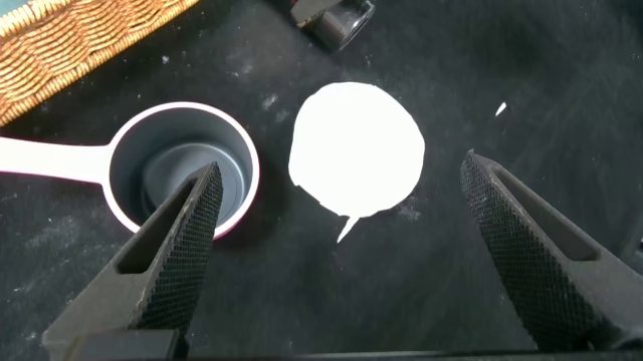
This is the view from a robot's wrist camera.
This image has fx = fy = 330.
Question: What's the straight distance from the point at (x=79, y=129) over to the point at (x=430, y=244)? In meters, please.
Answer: Best guess: 0.283 m.

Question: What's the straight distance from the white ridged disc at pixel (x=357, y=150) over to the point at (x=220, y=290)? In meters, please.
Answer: Best guess: 0.139 m.

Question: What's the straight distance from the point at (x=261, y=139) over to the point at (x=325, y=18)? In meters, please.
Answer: Best guess: 0.115 m.

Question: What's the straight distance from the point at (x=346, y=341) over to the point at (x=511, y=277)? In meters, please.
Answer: Best guess: 0.170 m.

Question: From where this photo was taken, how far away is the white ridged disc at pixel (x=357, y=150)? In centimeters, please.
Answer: Close to 24.3 cm.

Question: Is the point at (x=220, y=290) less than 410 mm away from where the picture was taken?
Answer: Yes.

